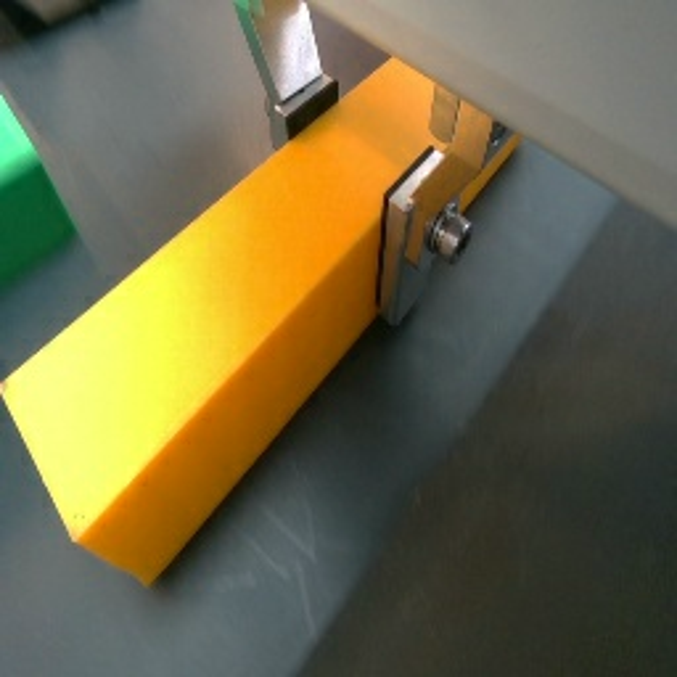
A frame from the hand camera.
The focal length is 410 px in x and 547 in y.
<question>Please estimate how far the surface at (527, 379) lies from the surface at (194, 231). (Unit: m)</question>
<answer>approx. 0.097m</answer>
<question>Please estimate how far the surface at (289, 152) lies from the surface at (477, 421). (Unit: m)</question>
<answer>approx. 0.080m</answer>
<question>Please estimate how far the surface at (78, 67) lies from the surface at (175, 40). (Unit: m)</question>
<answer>approx. 0.052m</answer>
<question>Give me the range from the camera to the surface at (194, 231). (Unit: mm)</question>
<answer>approx. 108mm</answer>
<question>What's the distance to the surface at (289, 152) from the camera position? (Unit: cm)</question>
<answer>approx. 12.2cm</answer>
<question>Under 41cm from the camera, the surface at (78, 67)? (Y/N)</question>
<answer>Y</answer>
